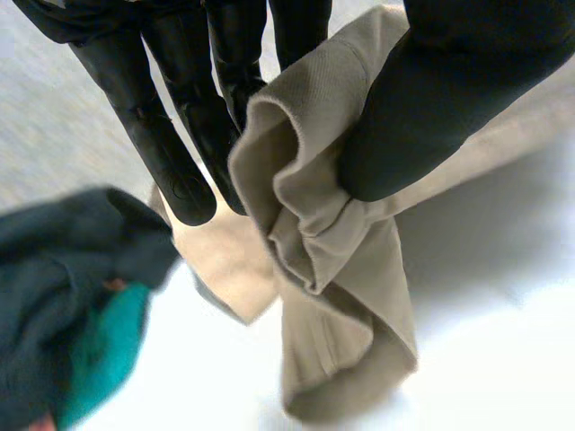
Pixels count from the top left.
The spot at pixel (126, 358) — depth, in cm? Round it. 32 centimetres
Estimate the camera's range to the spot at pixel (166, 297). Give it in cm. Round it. 39 centimetres
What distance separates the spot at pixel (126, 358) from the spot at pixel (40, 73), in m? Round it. 0.54 metres
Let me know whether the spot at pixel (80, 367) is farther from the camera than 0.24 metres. yes
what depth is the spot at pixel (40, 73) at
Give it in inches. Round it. 23 inches
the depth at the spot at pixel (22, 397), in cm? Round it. 28 centimetres
